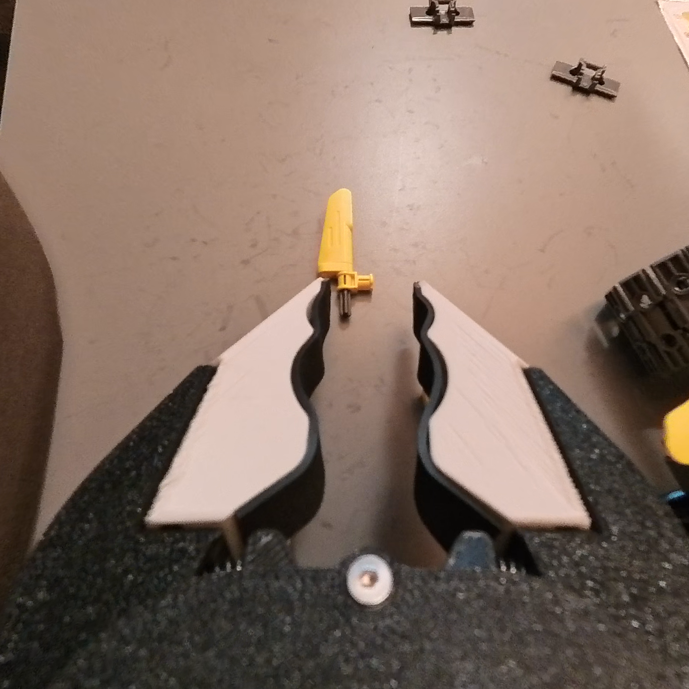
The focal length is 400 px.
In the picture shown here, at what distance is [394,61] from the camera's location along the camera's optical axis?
215 mm

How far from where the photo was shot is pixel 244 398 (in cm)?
8.8

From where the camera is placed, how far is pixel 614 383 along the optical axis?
160mm

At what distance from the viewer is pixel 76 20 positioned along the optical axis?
8.86 inches

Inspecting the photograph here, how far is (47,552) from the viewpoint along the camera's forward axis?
0.211 feet

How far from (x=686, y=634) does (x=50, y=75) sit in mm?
308

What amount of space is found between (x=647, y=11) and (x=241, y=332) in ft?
1.04

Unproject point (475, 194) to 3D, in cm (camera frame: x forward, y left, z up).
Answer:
(18.9, -6.6, 7.5)

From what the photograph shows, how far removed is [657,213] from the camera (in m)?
0.18

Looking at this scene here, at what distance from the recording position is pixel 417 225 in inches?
7.26

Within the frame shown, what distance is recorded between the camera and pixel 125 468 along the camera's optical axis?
7.5 cm

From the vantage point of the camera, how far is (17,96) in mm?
209

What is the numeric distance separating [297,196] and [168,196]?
0.194 feet

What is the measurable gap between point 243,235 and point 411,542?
14.4 cm

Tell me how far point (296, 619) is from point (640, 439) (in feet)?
0.53

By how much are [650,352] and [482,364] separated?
0.10m

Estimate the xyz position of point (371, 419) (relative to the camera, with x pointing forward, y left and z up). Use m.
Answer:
(0.159, -0.012, -0.028)

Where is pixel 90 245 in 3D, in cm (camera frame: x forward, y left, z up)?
(18.4, 10.9, 4.5)
